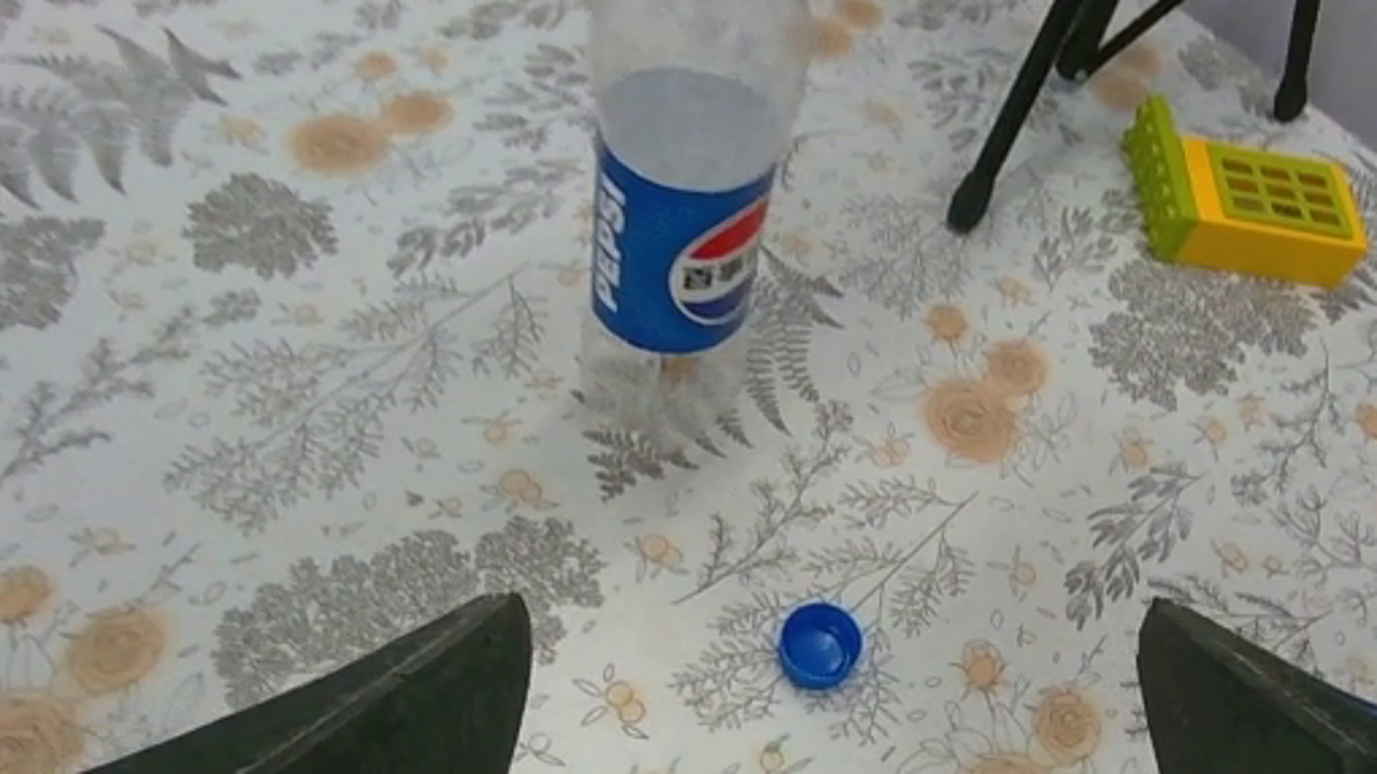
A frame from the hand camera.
the blue bottle cap at [821, 634] est. width: 30 mm.
distance camera to the yellow block at [1224, 242]: 544 mm.
est. distance the yellow block at [1224, 242] to the deep blue wrap label at [677, 250]: 328 mm.
d(the blue bottle cap at [821, 634], the Pepsi bottle at [699, 25]): 214 mm.
